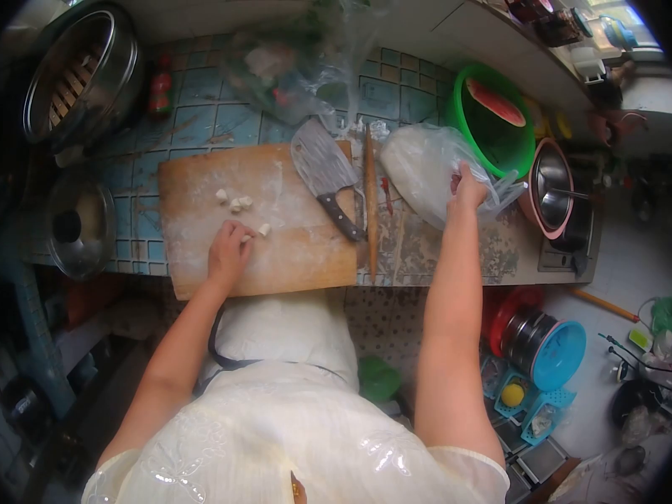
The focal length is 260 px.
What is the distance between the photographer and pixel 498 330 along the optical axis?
1.106 m

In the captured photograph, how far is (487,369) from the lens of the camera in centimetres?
132.0

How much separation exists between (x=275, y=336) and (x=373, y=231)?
0.942 feet

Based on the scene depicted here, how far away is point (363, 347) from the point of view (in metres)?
1.502

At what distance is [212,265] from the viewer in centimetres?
42.7

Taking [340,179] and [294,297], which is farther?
[294,297]

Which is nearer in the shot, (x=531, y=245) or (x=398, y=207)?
(x=398, y=207)

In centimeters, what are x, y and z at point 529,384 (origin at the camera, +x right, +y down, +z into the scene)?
(128.0, 85.0, 117.1)

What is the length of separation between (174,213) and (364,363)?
1.420 metres

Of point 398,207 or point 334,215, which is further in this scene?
point 398,207

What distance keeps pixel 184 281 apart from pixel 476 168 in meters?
0.626

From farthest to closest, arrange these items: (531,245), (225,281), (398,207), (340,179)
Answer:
(531,245)
(398,207)
(340,179)
(225,281)

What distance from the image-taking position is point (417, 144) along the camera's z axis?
0.480 metres

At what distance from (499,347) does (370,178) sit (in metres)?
1.210

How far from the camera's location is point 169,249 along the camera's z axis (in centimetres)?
45.6

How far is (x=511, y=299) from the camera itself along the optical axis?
1.075 m

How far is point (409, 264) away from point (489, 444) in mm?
450

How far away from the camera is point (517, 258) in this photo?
676 millimetres

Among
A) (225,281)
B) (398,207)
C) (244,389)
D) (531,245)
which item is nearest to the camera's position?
(244,389)

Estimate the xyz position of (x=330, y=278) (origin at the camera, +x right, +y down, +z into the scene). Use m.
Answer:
(-0.011, 0.056, 0.534)

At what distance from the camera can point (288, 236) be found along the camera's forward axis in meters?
0.502

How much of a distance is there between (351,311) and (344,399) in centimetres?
121.2

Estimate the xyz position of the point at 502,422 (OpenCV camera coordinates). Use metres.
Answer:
(1.014, 1.005, 1.052)
